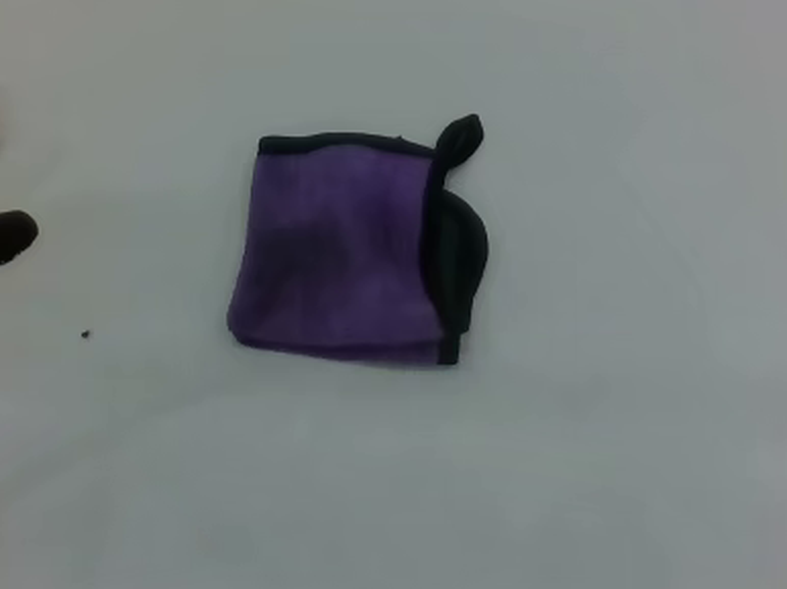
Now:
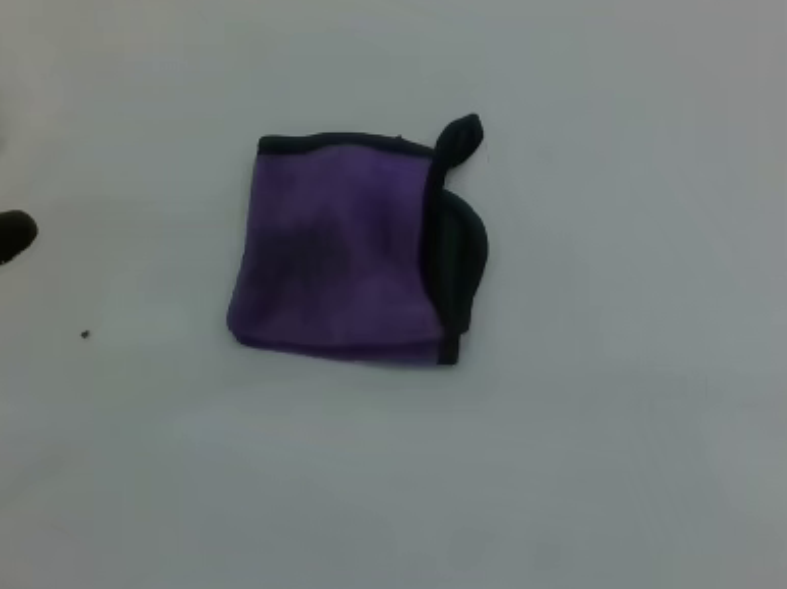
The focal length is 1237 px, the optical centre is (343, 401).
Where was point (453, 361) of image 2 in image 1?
[454, 361]
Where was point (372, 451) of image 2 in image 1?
[371, 451]
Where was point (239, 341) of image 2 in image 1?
[239, 341]
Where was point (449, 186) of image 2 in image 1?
[449, 186]
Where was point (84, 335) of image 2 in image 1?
[84, 335]
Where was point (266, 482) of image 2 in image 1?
[265, 481]
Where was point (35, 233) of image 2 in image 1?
[36, 233]
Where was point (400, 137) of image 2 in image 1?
[401, 138]
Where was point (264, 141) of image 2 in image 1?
[264, 141]
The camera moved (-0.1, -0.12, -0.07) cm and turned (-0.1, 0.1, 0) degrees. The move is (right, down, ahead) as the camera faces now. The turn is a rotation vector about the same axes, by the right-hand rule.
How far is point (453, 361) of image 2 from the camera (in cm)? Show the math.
In image 1: (454, 361)
Lens distortion: small
Without the rotation = (454, 361) rotated by (0.1, -0.1, 0) degrees = (452, 359)
Shift in y = 359 - 361 = -2 px, too small to triangulate
Depth ≈ 55.4 cm
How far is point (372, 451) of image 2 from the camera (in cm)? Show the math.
In image 1: (371, 451)
Lens distortion: small
Without the rotation = (371, 451) rotated by (0.1, -0.1, 0) degrees = (369, 449)
Shift in x = 369 - 372 = -3 px, too small to triangulate
Depth ≈ 53.6 cm
